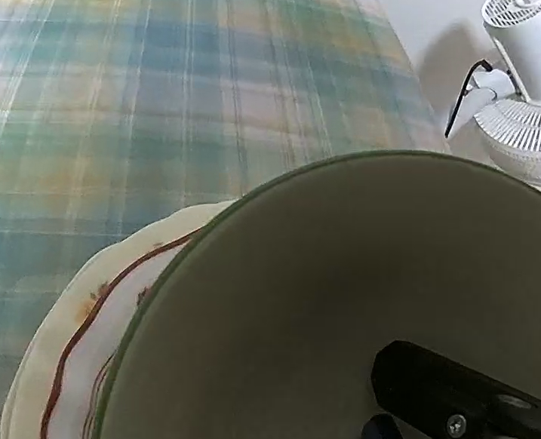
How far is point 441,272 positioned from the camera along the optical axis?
0.107 metres

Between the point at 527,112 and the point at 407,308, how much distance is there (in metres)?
0.577

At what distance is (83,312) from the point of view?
143 millimetres

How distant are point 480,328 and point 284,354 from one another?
0.053 m

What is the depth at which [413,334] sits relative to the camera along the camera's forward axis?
11.4 cm

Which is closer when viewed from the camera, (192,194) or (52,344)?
(52,344)

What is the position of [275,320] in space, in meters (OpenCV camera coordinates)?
(0.001, 0.021, 0.096)

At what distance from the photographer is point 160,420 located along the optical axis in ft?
0.227

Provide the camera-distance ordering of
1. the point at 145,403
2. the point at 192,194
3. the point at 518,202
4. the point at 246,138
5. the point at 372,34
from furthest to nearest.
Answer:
the point at 372,34, the point at 246,138, the point at 192,194, the point at 518,202, the point at 145,403

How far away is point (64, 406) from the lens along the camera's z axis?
116 mm

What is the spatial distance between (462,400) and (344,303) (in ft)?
0.116

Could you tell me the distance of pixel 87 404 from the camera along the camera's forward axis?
12.0 cm

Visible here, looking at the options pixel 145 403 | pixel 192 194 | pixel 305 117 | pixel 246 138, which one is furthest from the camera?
pixel 305 117

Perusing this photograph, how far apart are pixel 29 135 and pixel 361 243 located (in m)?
0.201

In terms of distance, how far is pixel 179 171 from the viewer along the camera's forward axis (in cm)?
23.9

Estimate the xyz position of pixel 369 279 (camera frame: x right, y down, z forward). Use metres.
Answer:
(0.023, 0.014, 0.106)

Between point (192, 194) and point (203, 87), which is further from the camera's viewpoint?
point (203, 87)

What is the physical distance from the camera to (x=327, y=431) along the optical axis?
10.7cm

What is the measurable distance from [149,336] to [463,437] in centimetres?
6.6

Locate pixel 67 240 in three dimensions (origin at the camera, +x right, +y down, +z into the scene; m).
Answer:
(-0.093, 0.007, 0.198)

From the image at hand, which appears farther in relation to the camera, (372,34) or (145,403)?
(372,34)

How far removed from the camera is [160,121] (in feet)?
0.835

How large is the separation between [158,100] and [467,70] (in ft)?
2.173
